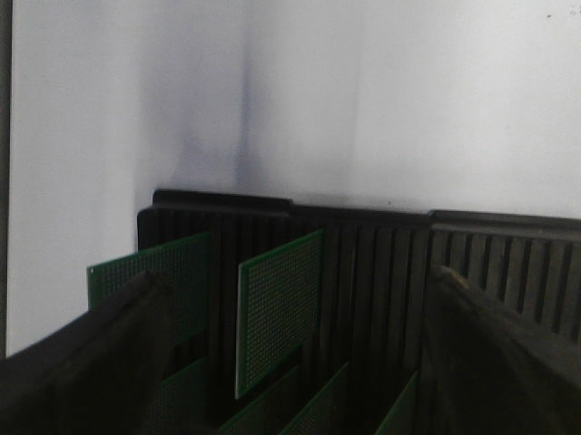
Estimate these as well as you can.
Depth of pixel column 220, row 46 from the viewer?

Somewhere near 28.4 centimetres.

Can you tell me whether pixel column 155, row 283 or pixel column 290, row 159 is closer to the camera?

Pretty sure it's pixel column 155, row 283.

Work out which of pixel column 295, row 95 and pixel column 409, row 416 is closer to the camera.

Pixel column 409, row 416 is in front.

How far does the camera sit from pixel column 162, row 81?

29.3 centimetres.

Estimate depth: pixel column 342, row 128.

Maybe 27.2 centimetres.

